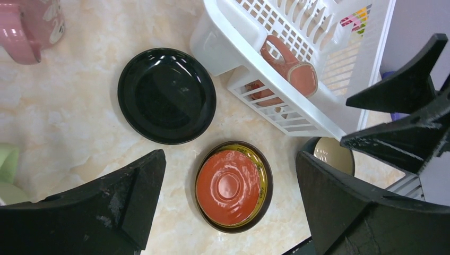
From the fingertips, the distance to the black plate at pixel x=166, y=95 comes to 0.24 m.
